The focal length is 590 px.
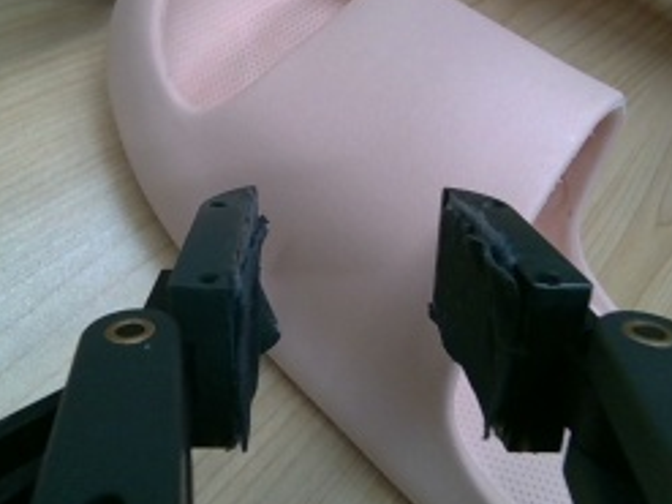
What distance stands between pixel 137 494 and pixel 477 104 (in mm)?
101

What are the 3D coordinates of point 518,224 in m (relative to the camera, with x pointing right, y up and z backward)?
(0.028, 0.004, -0.094)

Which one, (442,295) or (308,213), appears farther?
(308,213)

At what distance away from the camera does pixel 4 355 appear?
14.2 cm

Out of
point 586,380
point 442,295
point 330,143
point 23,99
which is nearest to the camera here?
point 586,380

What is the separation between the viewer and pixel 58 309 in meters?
0.151

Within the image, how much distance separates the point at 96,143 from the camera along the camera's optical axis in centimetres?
17.1

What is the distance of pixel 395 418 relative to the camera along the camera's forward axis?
0.144 m

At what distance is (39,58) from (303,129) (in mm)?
99

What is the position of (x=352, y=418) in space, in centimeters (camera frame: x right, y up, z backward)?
(0.4, -4.4, -15.8)

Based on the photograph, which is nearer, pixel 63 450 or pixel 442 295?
pixel 63 450

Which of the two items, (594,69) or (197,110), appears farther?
(594,69)

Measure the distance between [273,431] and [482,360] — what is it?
0.303ft

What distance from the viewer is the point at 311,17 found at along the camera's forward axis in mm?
190

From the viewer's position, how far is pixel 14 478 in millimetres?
62

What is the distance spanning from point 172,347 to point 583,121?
0.094 meters

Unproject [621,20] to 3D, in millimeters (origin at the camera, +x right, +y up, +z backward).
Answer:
(149, 121, -315)

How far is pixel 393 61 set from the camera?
0.135 metres

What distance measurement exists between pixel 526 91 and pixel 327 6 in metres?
0.090

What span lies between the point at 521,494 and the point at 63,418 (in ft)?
0.489

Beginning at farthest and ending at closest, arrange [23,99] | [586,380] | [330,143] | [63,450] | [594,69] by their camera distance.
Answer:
1. [594,69]
2. [23,99]
3. [330,143]
4. [586,380]
5. [63,450]

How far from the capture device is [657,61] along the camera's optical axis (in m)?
0.314

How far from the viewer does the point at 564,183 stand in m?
0.177
